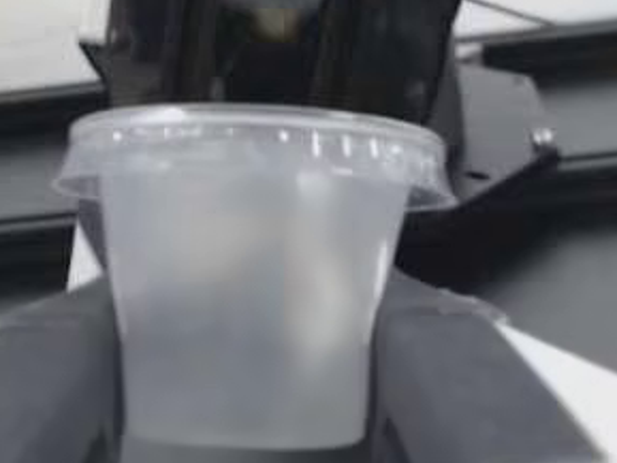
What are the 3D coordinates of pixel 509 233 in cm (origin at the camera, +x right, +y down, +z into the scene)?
(8.3, 0.1, 56.8)

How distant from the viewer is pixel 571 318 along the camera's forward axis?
50.4cm

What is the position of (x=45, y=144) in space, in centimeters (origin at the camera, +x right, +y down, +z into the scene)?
(-14.1, -4.7, 72.6)

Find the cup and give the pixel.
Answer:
[257, 272]

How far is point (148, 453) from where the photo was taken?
46.5 centimetres

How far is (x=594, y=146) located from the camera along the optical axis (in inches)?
24.90

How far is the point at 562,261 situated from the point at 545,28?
9.31 inches

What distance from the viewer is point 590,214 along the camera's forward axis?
0.573 meters

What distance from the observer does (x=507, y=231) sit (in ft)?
1.871

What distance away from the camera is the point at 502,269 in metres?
0.543

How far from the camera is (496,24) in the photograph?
0.819 meters

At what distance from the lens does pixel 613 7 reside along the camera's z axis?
2.805 ft
